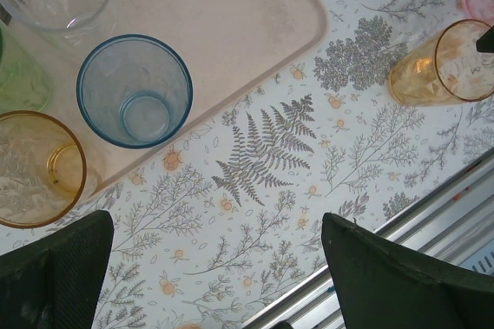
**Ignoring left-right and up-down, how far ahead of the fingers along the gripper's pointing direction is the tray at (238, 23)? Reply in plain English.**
Projected onto the approach axis, the distance from the fingertips to the tray comes to 311 millimetres.

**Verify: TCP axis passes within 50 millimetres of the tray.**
No

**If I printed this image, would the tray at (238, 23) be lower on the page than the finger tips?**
No.

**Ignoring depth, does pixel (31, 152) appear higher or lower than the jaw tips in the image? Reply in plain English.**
In the image, pixel (31, 152) appears higher than the jaw tips.

